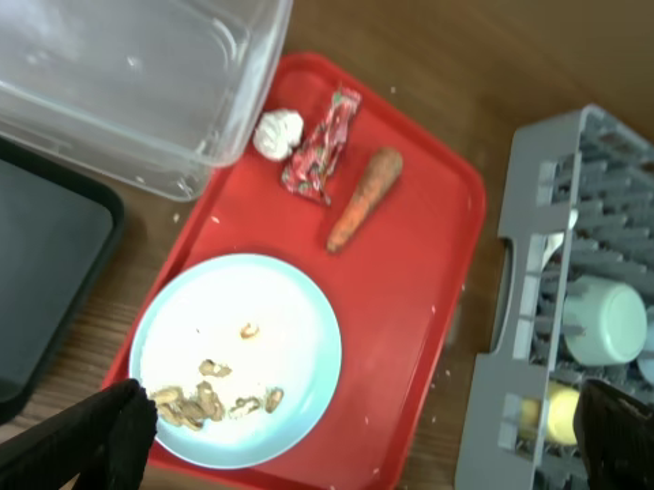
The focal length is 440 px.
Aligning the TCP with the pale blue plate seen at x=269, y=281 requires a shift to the left.
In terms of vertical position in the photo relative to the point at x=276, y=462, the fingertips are further up.
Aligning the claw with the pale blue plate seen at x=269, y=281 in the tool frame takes 3.5 inches left and 5.5 inches down.
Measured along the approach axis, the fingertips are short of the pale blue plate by 11.3 inches.
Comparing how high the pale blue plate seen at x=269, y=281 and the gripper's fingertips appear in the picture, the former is higher.
